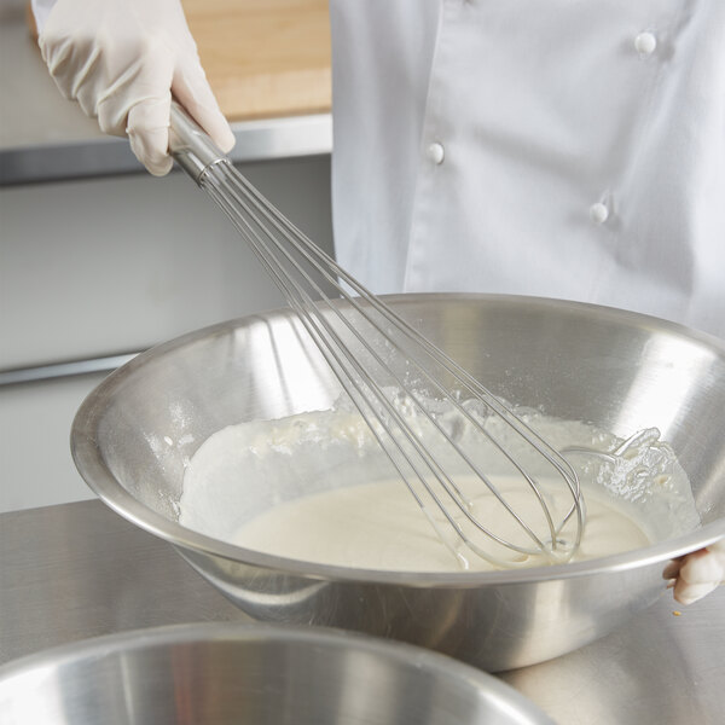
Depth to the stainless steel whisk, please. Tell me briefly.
87.1 centimetres.
